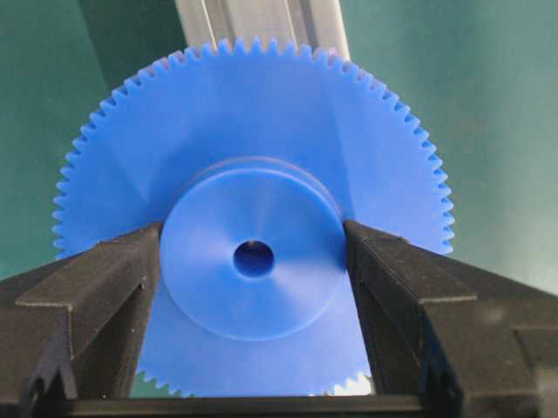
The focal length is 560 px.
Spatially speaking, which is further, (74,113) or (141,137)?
(74,113)

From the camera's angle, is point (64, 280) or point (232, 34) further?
point (232, 34)

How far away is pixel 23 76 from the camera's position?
0.228 m

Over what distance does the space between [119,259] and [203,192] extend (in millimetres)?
32

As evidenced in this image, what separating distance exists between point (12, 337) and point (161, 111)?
0.083 metres

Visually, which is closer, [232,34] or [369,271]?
[369,271]

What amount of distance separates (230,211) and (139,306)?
0.034 m

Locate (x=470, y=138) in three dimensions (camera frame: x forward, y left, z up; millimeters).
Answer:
(227, -82, 28)

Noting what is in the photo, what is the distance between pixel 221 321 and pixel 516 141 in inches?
5.72

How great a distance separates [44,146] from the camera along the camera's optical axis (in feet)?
0.783

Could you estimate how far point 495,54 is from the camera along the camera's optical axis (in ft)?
0.702

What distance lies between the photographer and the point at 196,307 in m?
0.160

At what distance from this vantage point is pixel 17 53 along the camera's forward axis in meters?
0.225

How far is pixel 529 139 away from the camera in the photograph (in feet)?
0.740

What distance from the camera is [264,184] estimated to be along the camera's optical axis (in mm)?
146

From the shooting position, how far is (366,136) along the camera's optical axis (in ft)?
0.514

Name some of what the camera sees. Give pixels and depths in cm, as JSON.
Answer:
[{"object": "large gear", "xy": [254, 121], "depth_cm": 15.5}]

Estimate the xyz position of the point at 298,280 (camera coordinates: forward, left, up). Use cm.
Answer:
(15.7, -0.8, -2.1)
